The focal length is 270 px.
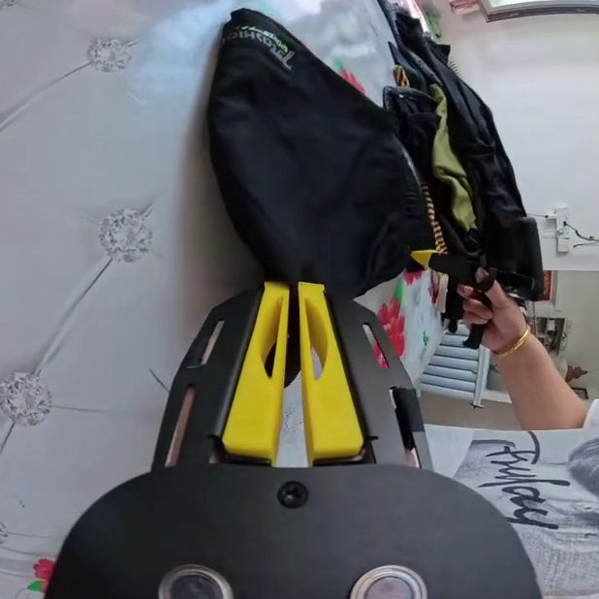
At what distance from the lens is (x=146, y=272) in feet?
0.46

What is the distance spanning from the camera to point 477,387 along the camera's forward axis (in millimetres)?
1808

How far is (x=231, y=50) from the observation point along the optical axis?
0.15 metres

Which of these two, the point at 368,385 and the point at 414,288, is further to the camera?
the point at 414,288

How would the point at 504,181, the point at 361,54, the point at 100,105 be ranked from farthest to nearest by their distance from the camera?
the point at 504,181 > the point at 361,54 > the point at 100,105

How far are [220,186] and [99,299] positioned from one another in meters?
0.10

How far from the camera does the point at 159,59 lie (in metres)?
0.12

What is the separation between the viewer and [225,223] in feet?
0.59

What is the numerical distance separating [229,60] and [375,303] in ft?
1.01

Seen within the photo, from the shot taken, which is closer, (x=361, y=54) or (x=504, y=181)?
(x=361, y=54)

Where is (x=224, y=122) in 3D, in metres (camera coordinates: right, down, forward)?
(-0.050, -0.117, 0.153)

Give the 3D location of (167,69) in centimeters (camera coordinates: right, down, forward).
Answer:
(-9.1, -15.5, 13.0)

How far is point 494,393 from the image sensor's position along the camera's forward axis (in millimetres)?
1821

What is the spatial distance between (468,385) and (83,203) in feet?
7.93

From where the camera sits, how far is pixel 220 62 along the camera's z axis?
0.15 metres

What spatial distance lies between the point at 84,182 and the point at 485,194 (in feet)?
2.29

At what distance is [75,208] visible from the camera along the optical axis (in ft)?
0.35

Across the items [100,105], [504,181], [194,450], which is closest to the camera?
[194,450]

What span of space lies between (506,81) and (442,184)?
1.63 meters

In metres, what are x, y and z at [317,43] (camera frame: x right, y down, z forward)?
(0.023, -0.320, 0.247)

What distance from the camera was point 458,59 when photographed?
3.865ft

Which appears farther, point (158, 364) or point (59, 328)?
point (158, 364)

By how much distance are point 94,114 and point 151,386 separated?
162mm
